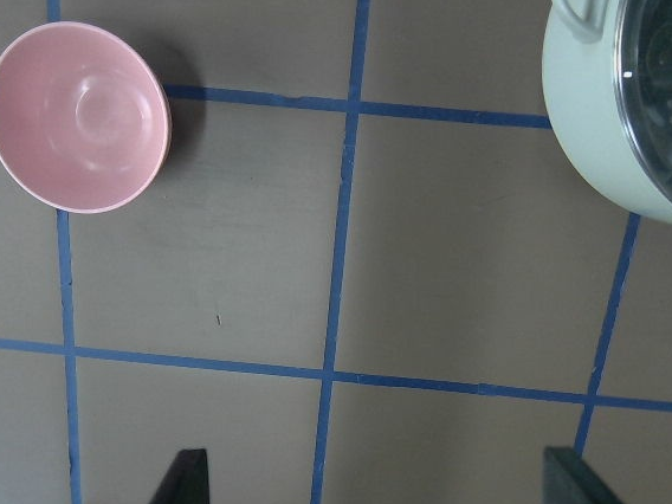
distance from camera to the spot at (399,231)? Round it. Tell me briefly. About 46 cm.
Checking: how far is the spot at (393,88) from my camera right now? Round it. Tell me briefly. The depth is 44 cm.
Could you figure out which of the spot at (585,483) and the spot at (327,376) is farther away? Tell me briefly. The spot at (327,376) is further.
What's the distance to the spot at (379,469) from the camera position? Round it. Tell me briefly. Maybe 52 cm.
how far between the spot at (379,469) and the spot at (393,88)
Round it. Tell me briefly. Straight line: 35 cm.
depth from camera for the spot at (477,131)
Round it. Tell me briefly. Approximately 44 cm.
